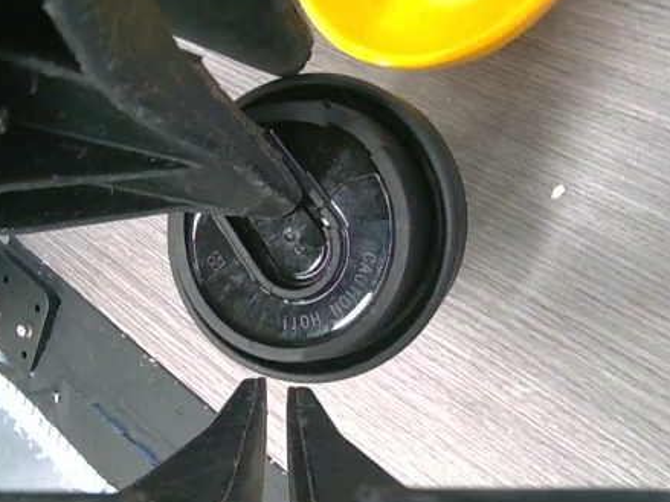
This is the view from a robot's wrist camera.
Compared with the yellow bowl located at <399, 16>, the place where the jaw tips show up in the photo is lower.
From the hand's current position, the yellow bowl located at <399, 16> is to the right.
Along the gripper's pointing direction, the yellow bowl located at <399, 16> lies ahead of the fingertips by 0.159 meters.
